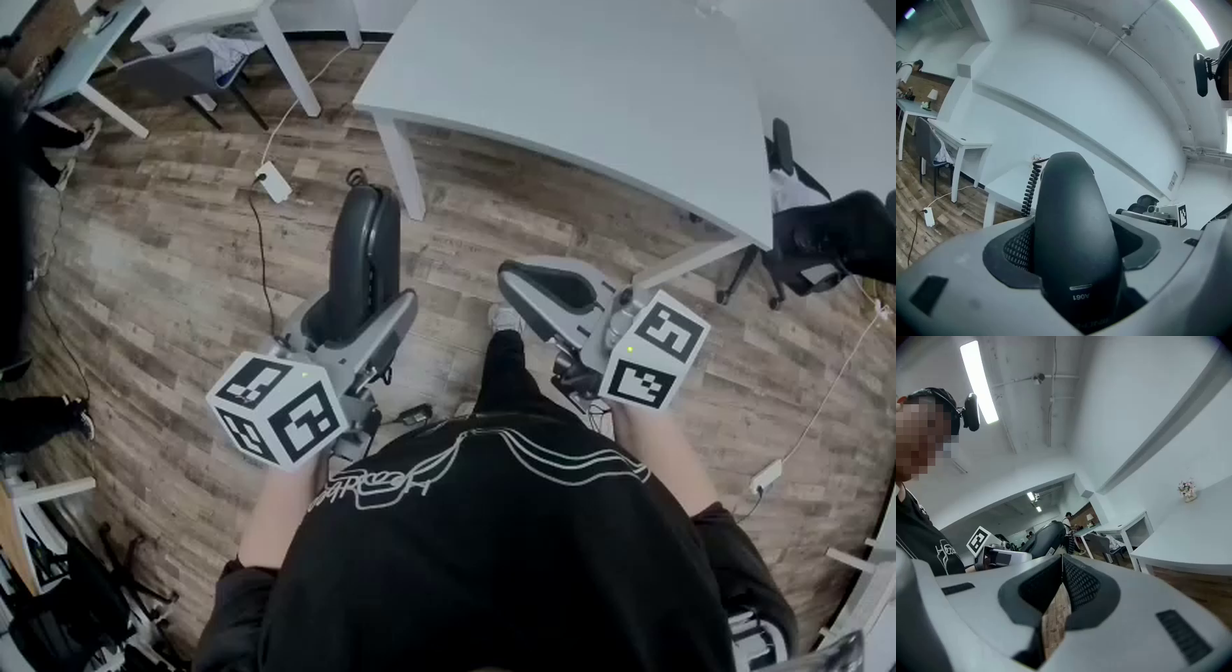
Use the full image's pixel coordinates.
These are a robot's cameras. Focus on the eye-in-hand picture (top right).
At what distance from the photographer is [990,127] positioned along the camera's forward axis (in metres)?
1.179

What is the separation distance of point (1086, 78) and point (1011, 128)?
1.289 meters

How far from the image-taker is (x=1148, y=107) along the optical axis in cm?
135.7

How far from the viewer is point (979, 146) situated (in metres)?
0.932

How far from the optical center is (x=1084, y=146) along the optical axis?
1.473m

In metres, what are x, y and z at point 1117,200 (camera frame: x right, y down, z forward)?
(1.064, 0.658, 1.770)

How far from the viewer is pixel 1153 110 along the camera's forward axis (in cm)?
138.8

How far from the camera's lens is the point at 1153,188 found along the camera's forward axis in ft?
6.230

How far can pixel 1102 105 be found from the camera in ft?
4.056

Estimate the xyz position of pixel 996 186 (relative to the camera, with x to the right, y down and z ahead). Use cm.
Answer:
(-41.5, 11.1, 54.8)

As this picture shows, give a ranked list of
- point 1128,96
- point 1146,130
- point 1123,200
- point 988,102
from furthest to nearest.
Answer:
point 1123,200
point 1146,130
point 1128,96
point 988,102

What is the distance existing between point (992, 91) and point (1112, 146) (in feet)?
6.447

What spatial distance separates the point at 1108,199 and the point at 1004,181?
1.734 m

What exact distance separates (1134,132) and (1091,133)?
2.746 ft

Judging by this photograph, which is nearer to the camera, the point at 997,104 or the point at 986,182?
the point at 997,104

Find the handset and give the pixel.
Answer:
(1074, 230)

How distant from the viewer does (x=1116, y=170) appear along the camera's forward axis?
1648 mm
